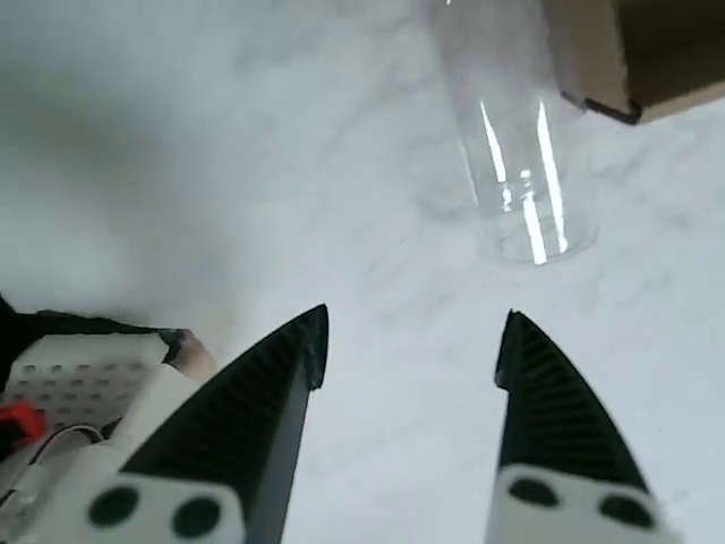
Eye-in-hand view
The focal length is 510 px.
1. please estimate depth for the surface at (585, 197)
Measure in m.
Estimated at 0.209 m.
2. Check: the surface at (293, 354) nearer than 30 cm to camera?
Yes.
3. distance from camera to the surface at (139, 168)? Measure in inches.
Roughly 8.2 in from the viewpoint.
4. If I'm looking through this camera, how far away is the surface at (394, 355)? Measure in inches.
I'd estimate 9.4 in.
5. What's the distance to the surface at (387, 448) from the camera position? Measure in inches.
Close to 10.4 in.
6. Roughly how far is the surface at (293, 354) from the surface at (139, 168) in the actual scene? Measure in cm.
They're about 13.5 cm apart.
